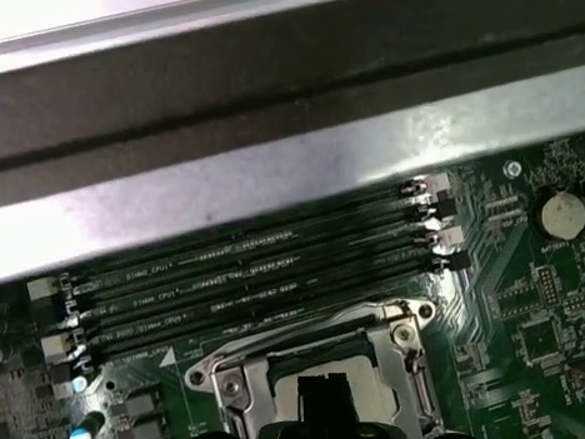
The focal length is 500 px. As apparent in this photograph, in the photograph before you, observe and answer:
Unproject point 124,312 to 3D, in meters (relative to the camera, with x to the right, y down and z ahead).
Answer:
(-0.064, 0.035, 0.189)

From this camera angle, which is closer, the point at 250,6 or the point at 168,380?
the point at 168,380

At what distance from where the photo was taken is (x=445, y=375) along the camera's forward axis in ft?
0.667

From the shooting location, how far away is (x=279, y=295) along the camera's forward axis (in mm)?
196

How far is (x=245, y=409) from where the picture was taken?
0.624 feet

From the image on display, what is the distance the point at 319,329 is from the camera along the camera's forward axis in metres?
0.196

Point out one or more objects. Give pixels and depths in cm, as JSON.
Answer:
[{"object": "green motherboard", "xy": [524, 334], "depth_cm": 20.7}, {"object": "coin cell battery", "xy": [560, 215], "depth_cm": 20.2}]

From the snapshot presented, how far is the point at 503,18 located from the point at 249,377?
0.166m

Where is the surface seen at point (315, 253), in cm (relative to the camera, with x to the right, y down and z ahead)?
(0.9, 1.3, 19.7)

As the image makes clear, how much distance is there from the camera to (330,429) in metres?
0.114

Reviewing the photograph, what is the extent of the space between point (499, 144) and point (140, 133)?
3.5cm

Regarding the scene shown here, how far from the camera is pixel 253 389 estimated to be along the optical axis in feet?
0.621

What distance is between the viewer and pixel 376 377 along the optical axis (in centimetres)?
19.3

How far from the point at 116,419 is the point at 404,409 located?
0.110m

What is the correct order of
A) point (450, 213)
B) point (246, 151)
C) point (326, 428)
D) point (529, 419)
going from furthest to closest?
point (529, 419), point (450, 213), point (326, 428), point (246, 151)

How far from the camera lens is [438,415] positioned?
0.197 m

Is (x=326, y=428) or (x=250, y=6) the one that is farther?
(x=250, y=6)

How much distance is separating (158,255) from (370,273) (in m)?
0.083
